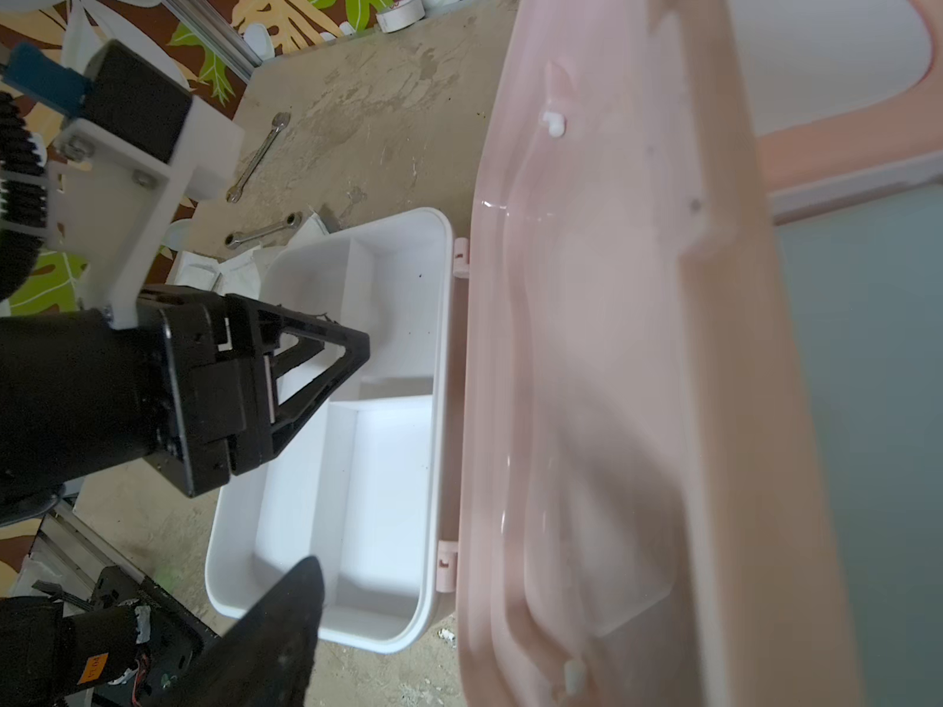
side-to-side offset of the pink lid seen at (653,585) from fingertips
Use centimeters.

4.8 centimeters right

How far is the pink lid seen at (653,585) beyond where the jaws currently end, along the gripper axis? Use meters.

around 0.013 meters

